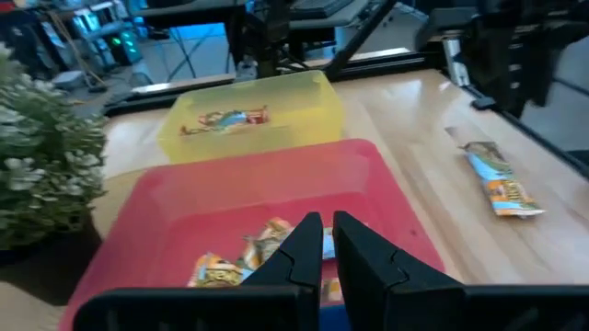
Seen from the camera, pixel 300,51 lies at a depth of 95.3 cm.
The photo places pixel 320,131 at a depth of 42.7 cm.
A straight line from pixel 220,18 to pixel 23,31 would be 387.4 cm long.
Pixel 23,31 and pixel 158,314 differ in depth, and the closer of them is pixel 158,314.
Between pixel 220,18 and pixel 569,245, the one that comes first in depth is pixel 569,245.
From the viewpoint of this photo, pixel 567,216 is 28.6 cm away.
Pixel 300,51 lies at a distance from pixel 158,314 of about 99.9 cm.
